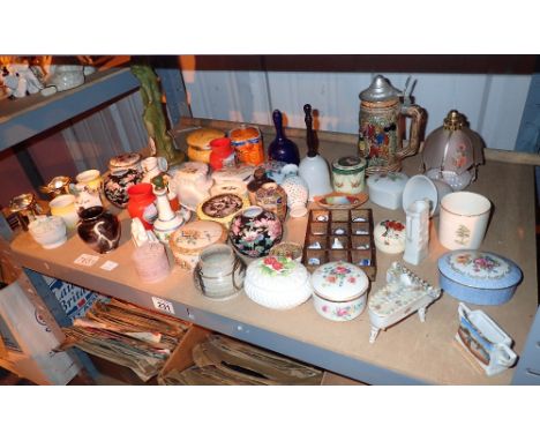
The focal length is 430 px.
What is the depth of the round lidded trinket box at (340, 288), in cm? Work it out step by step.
Opposite edges: (339, 261), (339, 321)
Real size ≈ 11.8 cm
Apparent size = 321 − 261 = 60 px
Distance = focal length × real size / apparent size = 430 × 11.8 / 60 = 84.6 cm
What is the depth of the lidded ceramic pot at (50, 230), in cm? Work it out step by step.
Opposite edges: (28, 231), (67, 231)
Real size ≈ 10.7 cm
Apparent size = 67 − 28 = 39 px
Distance = focal length × real size / apparent size = 430 × 10.7 / 39 = 118.0 cm
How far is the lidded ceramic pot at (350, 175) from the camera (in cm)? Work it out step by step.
Opposite edges: (349, 155), (349, 194)
Real size ≈ 10.7 cm
Apparent size = 194 − 155 = 39 px
Distance = focal length × real size / apparent size = 430 × 10.7 / 39 = 118.0 cm
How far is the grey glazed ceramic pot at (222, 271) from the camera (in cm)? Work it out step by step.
Opposite edges: (219, 243), (219, 299)
Real size ≈ 12.3 cm
Apparent size = 299 − 243 = 56 px
Distance = focal length × real size / apparent size = 430 × 12.3 / 56 = 94.4 cm
